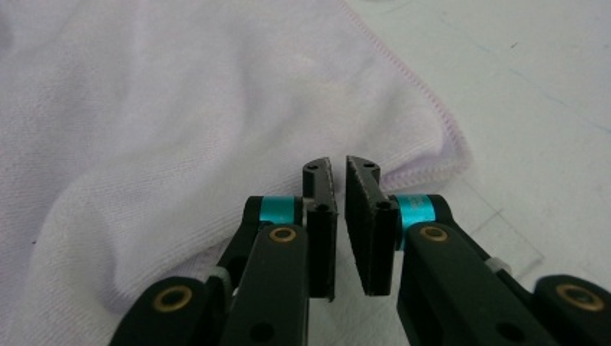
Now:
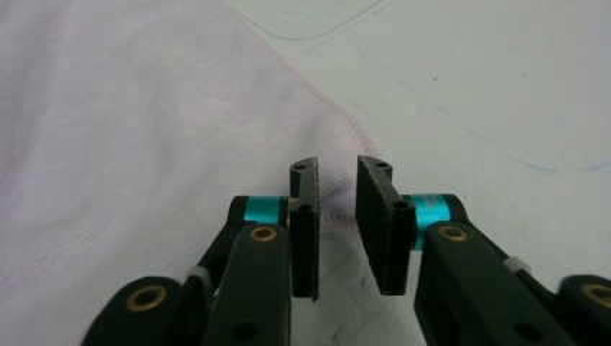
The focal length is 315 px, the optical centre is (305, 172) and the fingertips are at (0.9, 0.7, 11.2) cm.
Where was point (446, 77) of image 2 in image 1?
[524, 44]
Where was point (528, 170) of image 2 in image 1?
[605, 134]
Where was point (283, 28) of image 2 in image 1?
out of view
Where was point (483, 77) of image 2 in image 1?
[562, 45]
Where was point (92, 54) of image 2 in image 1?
[183, 4]
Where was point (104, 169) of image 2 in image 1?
[200, 109]
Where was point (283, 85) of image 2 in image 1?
[366, 50]
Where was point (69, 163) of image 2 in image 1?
[168, 101]
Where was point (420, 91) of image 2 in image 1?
[498, 56]
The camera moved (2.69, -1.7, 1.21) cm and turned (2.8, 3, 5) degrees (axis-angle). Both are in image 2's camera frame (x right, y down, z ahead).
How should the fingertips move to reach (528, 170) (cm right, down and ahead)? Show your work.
In image 1: (605, 134)
Lens distortion: small
Without the rotation = (605, 134) rotated by (-2.8, -3, -5) degrees = (570, 127)
Disparity in y = 127 - 170 = -43 px
Pixels from centre = 127 - 172 = -45 px
Depth = (focal length * move down - pixels from centre * move ahead) / disparity = (315 * (-1.7) - (-45) * 1.21) / (-43) = (-535.5 - (-54.45)) / (-43) = -481.05 / (-43) = 11.2 cm
Right of the camera = (x - centre x) * depth / focal length = (528 - 305) * 11.2 / 315 = 7.9 cm
Down from the camera = (y - centre y) * depth / focal length = (170 - 172) * 11.2 / 315 = -0.1 cm
From the fingertips = (right, down, depth) - fingertips = (7.9, -0.1, 11.2) - (0.9, 0.7, 11.2) = (7.0, -0.8, 0.0) cm
Between the fingers? no
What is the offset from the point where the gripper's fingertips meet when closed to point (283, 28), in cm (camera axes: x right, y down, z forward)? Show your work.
In image 1: out of view, so can't triangulate
Depth ~ 16.7 cm
Right of the camera = (x - centre x) * depth / focal length = (283 - 305) * 16.7 / 315 = -1.2 cm
Down from the camera = (y - centre y) * depth / focal length = (28 - 172) * 16.7 / 315 = -7.6 cm
From the fingertips = (right, down, depth) - fingertips = (-1.2, -7.6, 16.7) - (0.9, 0.7, 11.2) = (-2.1, -8.3, 5.5) cm
Between the fingers? no
